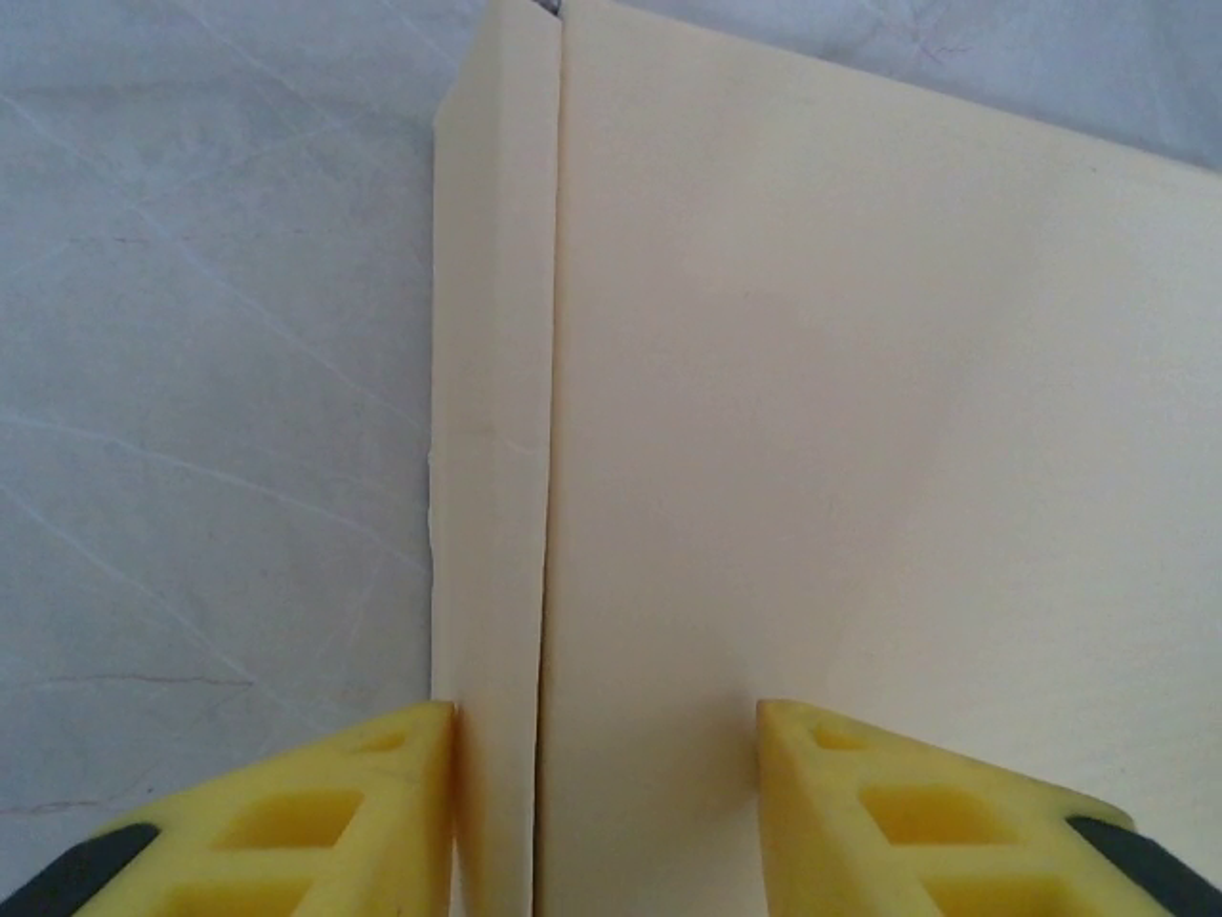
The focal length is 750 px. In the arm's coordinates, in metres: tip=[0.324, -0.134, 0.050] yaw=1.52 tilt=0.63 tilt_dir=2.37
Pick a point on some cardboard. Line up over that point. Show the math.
Cardboard: at (888, 354)
Where the gripper would land: (601, 740)
Offset right in the picture ≈ 0.050 m
Offset up in the picture ≈ 0.052 m
Picture right, in the arm's axes = (cos(yaw), sin(yaw)) = (cos(1.52), sin(1.52)) = (0.051, 0.999)
Picture up, in the arm's axes = (-sin(yaw), cos(yaw)) = (-0.999, 0.051)
Move = offset right × picture right + offset up × picture up = 0.050 × (0.051, 0.999) + 0.052 × (-0.999, 0.051) = (-0.049, 0.053) m
New position = tip + move = (0.324, -0.134) + (-0.049, 0.053) = (0.275, -0.081) m
Distance to move = √((-0.049)² + 0.053²) = 0.072 m
Already lined up (within 0.02 m)? 0.072 ≥ 0.02, so no
